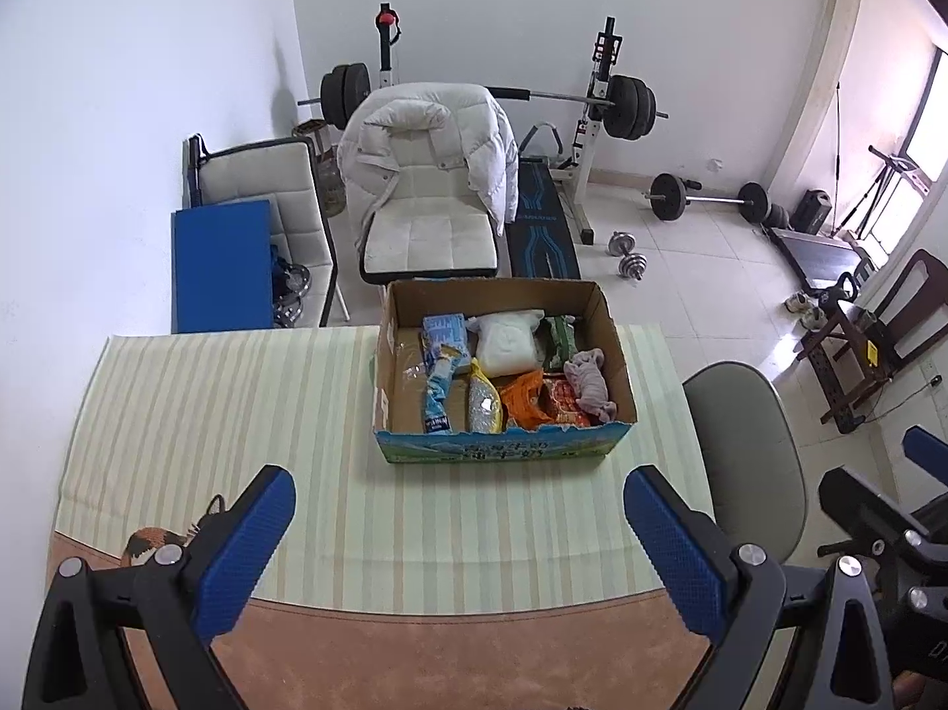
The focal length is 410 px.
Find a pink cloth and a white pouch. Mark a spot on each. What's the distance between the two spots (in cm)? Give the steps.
Pink cloth: pixel (591, 380), depth ≈ 55.8 cm
White pouch: pixel (507, 343), depth ≈ 60.3 cm
Offset in the image plane ≈ 12.9 cm
Depth offset = 60.3 − 55.8 = 4.5 cm
Distance = √(offset in the image plane² + depth offset²) = √(12.9² + 4.5²) = 13.7 cm
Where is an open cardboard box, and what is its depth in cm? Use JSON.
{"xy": [493, 446], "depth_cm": 50.1}
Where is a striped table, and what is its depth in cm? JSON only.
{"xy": [223, 402], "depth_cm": 59.9}
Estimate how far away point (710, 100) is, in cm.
168.3
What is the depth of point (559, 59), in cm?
161.8
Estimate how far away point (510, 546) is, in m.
0.49
